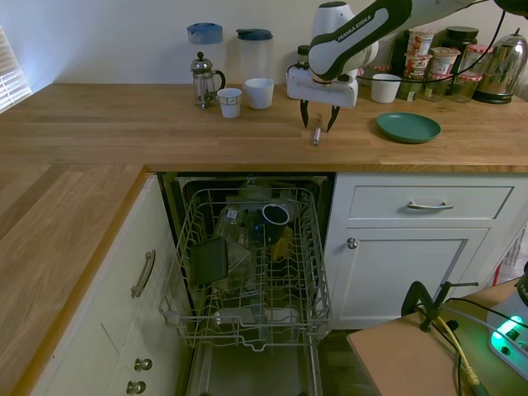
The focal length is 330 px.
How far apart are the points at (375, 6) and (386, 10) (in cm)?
2.3
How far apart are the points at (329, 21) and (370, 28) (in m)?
0.18
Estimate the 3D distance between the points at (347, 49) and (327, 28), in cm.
15.1
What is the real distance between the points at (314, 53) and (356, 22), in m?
0.11
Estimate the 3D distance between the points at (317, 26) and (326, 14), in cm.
3.6
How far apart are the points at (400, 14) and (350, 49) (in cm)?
11.3
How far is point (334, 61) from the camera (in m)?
0.70
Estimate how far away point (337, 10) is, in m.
0.75
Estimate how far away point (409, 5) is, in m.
0.56
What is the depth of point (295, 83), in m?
0.93
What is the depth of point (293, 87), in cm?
94.1
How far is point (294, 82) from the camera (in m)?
0.93
